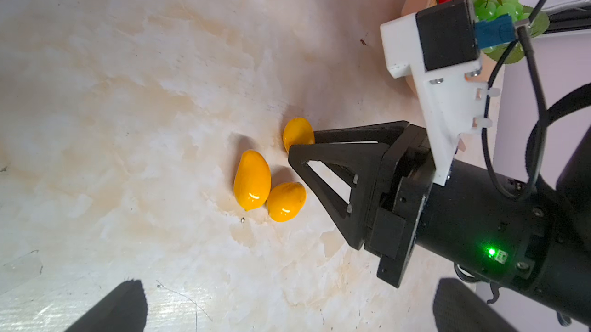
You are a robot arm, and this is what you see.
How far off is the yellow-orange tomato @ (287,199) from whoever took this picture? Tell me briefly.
Roughly 23.0 centimeters from the viewpoint.
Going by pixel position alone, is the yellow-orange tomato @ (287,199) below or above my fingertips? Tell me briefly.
The yellow-orange tomato @ (287,199) appears above the fingertips in the image.
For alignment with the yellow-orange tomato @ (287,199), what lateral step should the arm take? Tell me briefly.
Maybe 0.2 centimeters right.
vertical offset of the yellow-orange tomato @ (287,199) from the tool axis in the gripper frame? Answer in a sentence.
Go 6.1 centimeters down.
